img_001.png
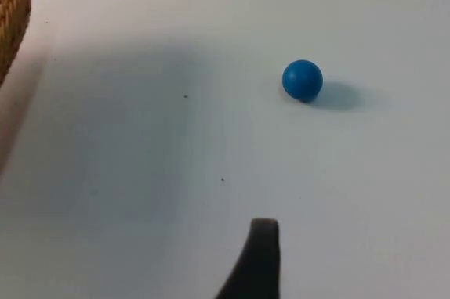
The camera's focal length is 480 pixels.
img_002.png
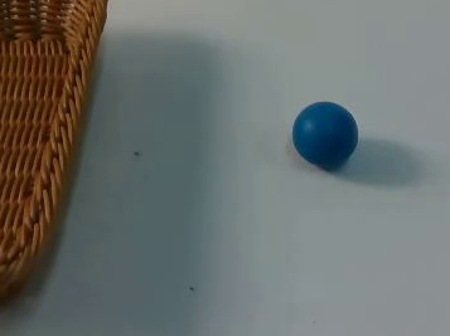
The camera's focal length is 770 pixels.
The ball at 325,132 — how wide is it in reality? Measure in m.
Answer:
0.045 metres
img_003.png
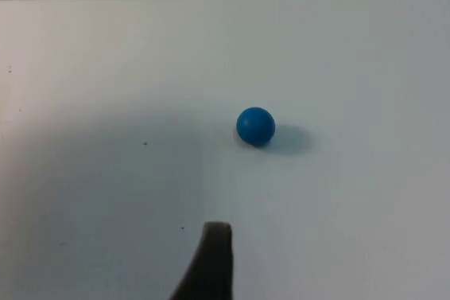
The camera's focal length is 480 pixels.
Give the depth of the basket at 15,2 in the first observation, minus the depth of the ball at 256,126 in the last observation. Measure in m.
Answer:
-0.092 metres
